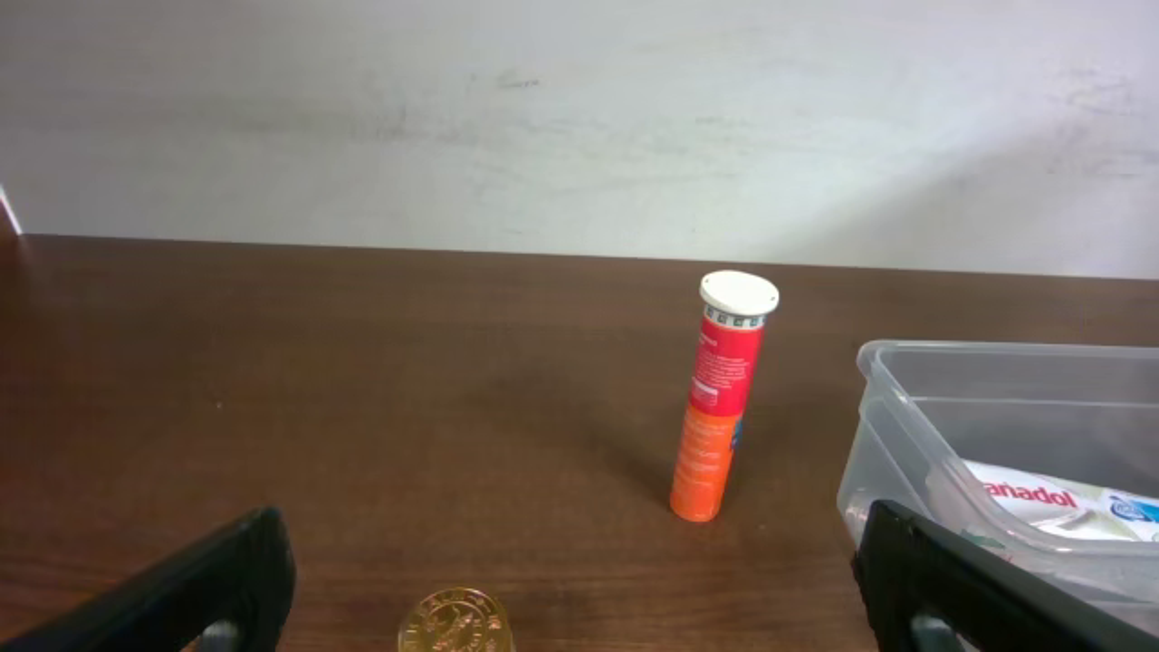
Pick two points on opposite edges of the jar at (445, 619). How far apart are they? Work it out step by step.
Actual span: about 3.7 cm
Edges: (404, 619), (507, 619)
Apparent span = 507 - 404 = 103 px
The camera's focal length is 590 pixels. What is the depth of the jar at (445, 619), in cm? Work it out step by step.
Distance = focal length * actual span / apparent span = 590 * 3.7 / 103 = 21.2 cm
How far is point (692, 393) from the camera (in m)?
0.286
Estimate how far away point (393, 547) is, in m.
0.296
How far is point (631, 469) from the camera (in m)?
0.352
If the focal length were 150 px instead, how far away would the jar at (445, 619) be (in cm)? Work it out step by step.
Distance = focal length * actual span / apparent span = 150 * 3.7 / 103 = 5.4 cm
